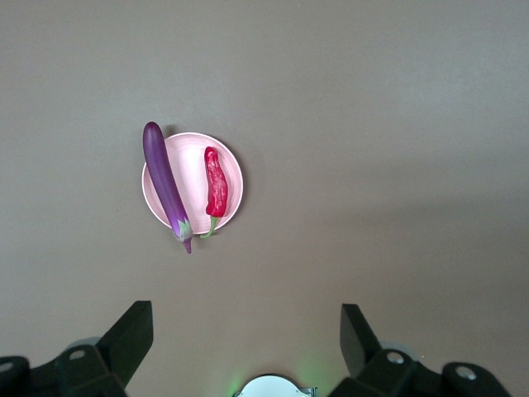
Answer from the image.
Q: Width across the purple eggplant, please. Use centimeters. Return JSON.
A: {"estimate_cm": 3.6}
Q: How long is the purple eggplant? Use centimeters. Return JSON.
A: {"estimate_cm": 23.7}
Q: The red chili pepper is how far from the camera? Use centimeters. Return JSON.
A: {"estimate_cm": 59.9}
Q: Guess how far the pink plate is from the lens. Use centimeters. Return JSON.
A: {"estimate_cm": 62.0}
